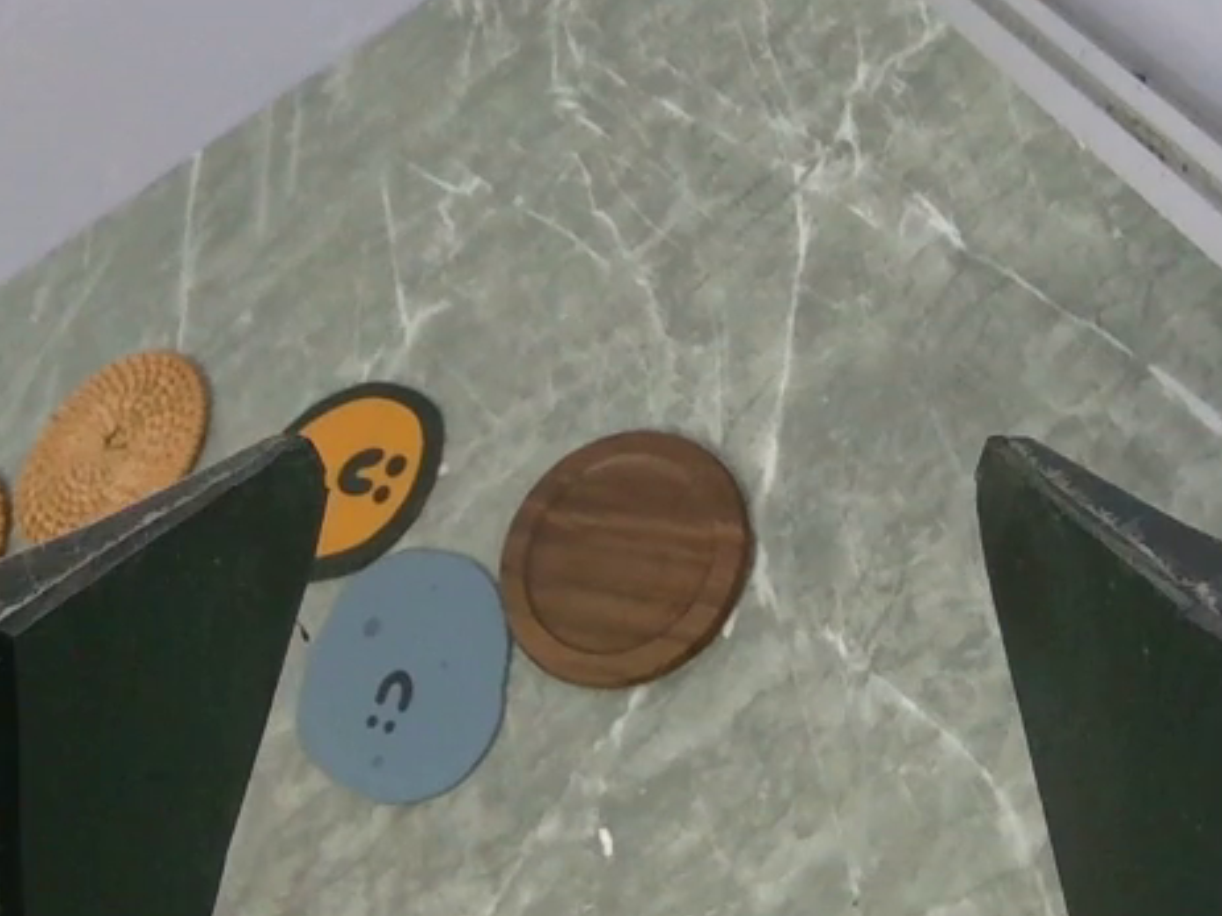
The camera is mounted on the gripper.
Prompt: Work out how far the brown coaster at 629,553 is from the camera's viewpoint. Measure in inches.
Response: 15.2 in

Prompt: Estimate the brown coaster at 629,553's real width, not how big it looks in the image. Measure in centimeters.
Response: 9.0 cm

